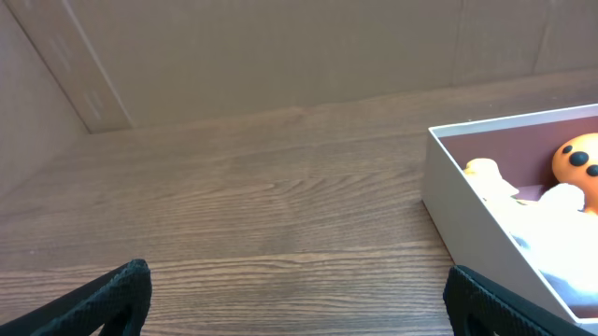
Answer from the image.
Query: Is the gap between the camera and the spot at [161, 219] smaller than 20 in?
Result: yes
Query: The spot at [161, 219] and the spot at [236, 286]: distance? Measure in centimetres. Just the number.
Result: 16.1
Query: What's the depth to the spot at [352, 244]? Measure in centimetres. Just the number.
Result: 30.9
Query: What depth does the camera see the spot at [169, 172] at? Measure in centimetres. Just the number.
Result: 48.6
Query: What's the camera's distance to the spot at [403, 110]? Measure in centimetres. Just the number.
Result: 53.1
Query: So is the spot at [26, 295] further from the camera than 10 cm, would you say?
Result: yes
